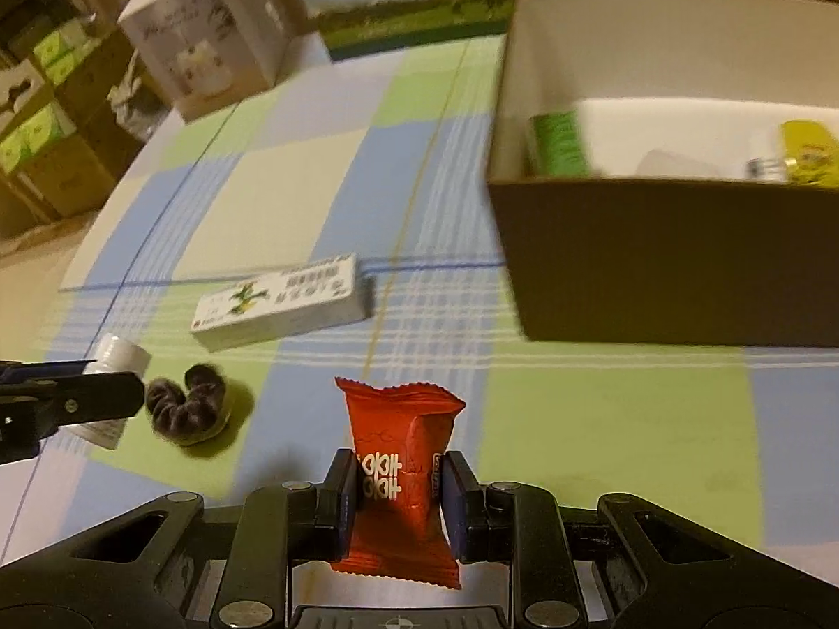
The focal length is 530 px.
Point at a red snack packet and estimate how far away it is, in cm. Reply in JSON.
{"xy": [401, 427], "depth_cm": 13.7}
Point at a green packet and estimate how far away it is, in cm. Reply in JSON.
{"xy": [556, 146], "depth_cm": 29.0}
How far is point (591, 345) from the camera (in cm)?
27.9
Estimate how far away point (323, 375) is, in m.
0.327
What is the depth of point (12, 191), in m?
1.167
